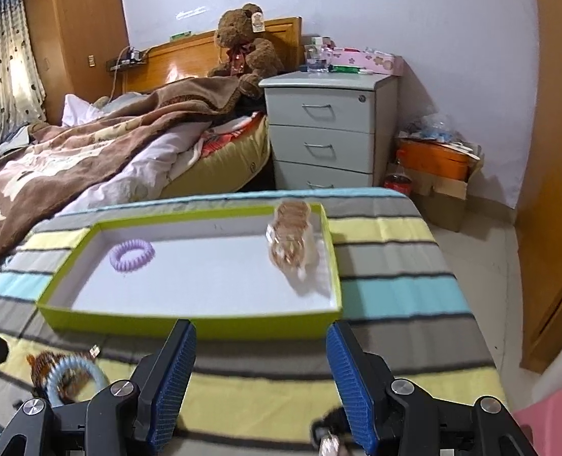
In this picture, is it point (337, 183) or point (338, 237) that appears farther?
point (337, 183)

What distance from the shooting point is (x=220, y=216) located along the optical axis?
1.121 feet

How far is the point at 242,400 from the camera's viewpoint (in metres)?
0.186

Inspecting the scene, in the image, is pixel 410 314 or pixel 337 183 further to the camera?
pixel 337 183

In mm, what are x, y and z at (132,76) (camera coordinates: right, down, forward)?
(-1040, -1111, 1878)

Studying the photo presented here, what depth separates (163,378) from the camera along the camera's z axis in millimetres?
76

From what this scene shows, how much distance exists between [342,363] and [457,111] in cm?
136.8

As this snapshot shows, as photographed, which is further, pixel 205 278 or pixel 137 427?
pixel 205 278

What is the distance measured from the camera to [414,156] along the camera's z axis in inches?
42.31

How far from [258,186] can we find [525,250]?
1.096 meters

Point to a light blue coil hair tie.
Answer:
[71,378]

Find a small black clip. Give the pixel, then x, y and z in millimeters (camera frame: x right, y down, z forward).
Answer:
(330, 431), at (31, 116, 151)

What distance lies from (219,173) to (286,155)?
10.79 inches

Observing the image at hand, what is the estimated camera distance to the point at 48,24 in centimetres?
143.5

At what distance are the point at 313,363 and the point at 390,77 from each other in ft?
3.672

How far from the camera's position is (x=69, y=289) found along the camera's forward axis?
0.276 meters

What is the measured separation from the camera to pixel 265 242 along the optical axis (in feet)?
1.093

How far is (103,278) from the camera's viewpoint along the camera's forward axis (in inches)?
11.77

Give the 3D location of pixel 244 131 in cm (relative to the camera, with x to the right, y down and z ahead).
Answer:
(-12.6, -34.8, 107.7)
